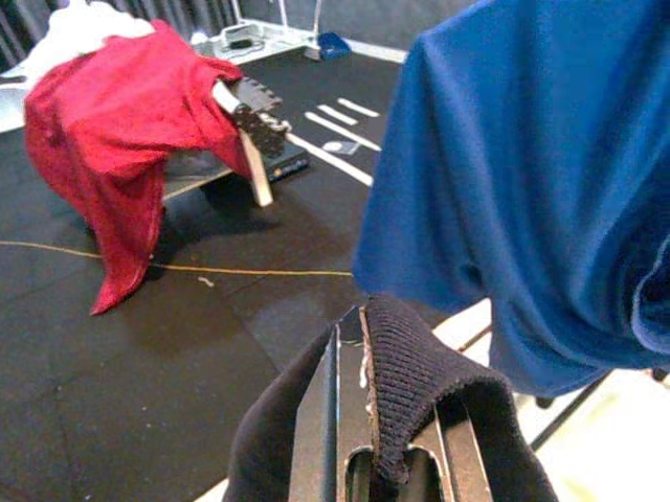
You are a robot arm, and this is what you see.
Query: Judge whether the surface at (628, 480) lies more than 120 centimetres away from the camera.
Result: no
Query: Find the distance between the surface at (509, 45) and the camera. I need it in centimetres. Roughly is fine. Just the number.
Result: 26
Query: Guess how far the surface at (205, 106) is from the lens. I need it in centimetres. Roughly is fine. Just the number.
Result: 110
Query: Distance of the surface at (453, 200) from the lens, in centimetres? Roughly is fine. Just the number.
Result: 33
